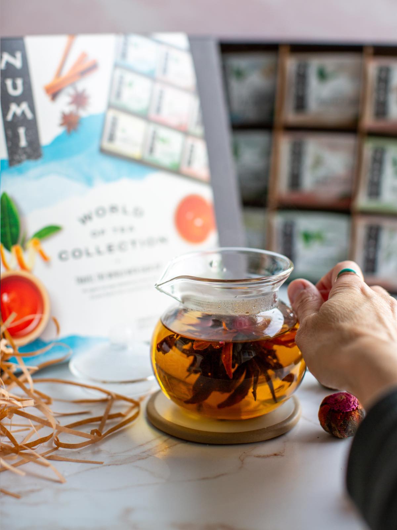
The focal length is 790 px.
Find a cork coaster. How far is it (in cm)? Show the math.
Position in the image: (220, 427)
Edge pixels: (148, 418), (294, 425)
Size in pixels = √((294 − 148)² + (425 − 418)²) = 146 px
Physical size ≈ 9.3 cm
Depth = focal length × physical size ÷ size in pixels = 790 × 9.3 ÷ 146 = 50.3 cm
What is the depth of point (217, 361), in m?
0.475
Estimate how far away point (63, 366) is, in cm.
60.1
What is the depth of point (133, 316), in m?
0.637
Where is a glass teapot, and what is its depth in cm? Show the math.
Position in the image: (227, 333)
Edge pixels: (223, 249), (231, 419)
Size in pixels = √((231 − 223)² + (419 − 249)²) = 170 px
Physical size ≈ 10.5 cm
Depth = focal length × physical size ÷ size in pixels = 790 × 10.5 ÷ 170 = 48.8 cm
